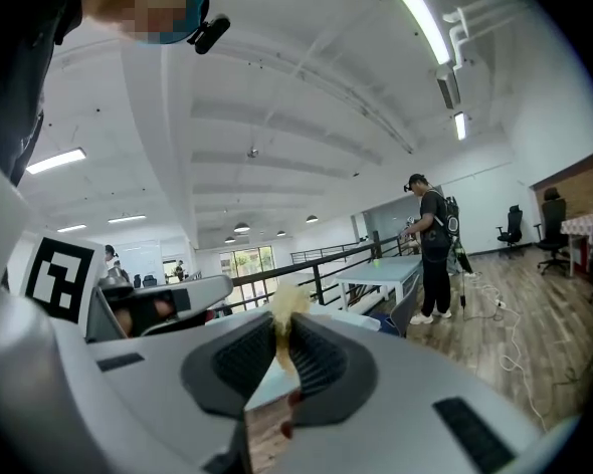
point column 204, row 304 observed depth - 0.13 m
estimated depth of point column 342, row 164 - 4.94 m
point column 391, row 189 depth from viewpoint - 4.72 m
